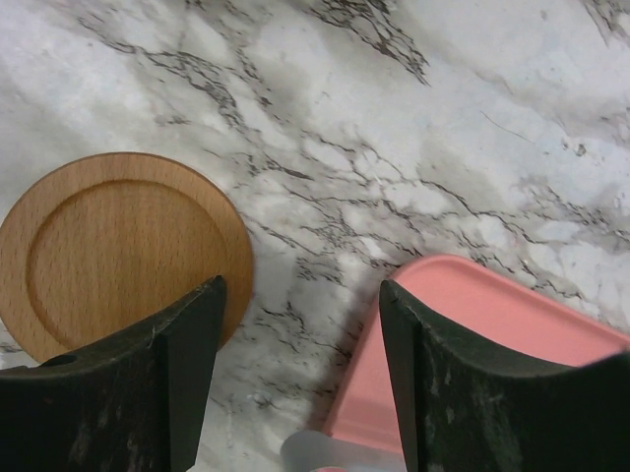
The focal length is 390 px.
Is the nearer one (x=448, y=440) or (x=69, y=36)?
(x=448, y=440)

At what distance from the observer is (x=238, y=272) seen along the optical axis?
0.16m

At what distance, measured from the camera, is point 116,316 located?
148mm

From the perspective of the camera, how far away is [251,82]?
159 mm

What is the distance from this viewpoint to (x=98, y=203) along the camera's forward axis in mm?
143

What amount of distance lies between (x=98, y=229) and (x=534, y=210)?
0.21 meters

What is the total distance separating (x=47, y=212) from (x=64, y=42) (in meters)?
0.06

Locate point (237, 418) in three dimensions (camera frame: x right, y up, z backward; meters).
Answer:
(-0.035, -0.078, -0.166)

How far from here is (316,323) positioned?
174mm

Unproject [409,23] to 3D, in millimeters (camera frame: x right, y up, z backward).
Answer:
(42, 101, -178)

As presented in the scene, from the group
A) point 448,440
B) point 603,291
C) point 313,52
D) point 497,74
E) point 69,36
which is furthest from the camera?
point 603,291

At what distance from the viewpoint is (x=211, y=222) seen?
15.5 centimetres

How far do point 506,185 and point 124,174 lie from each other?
0.589 ft

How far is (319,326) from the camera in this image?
0.17 meters

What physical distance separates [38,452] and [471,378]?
0.07 m

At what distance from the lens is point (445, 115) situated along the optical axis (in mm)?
187

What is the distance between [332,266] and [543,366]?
0.369 ft

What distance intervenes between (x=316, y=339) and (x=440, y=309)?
0.06 metres

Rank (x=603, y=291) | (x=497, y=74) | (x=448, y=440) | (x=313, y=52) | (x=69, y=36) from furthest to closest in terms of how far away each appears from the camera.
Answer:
1. (x=603, y=291)
2. (x=497, y=74)
3. (x=313, y=52)
4. (x=69, y=36)
5. (x=448, y=440)

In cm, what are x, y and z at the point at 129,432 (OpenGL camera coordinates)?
(-3.8, -3.9, -7.7)

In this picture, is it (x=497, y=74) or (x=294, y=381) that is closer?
(x=294, y=381)

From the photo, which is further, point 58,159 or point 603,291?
point 603,291

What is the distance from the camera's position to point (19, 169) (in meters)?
0.14
